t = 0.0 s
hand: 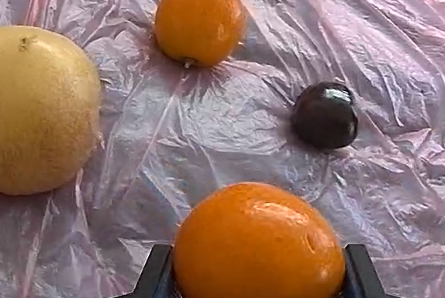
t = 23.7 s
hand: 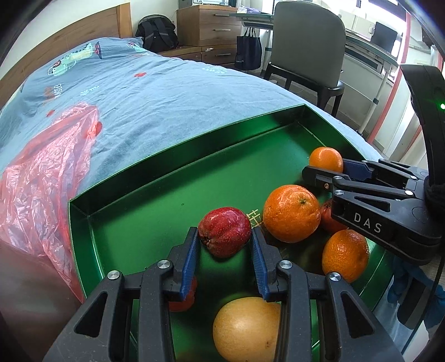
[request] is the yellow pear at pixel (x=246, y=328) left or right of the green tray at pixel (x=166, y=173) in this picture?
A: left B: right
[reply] B
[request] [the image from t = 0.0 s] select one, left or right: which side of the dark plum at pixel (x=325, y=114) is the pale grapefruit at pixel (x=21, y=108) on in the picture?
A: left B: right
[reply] A
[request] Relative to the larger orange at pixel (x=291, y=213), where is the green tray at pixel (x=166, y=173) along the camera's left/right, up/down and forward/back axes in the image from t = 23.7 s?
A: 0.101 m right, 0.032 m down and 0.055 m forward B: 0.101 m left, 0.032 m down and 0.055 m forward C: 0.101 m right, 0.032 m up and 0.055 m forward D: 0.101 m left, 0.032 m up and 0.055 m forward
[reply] D
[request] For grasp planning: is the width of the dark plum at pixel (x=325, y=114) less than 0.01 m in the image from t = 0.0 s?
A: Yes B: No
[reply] B
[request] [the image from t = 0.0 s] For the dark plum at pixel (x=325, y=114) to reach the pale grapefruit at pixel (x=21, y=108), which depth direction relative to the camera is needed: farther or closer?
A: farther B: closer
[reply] B
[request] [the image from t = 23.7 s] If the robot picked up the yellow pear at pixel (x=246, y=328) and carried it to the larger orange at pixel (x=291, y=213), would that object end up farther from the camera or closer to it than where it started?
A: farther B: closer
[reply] A
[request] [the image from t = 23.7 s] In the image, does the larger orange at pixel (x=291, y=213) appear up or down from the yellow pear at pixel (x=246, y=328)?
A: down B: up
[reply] B
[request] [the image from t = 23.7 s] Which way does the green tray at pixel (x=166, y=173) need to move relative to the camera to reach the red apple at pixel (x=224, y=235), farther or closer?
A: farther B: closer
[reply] B
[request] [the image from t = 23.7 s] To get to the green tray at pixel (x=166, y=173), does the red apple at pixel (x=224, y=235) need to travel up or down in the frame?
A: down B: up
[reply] B
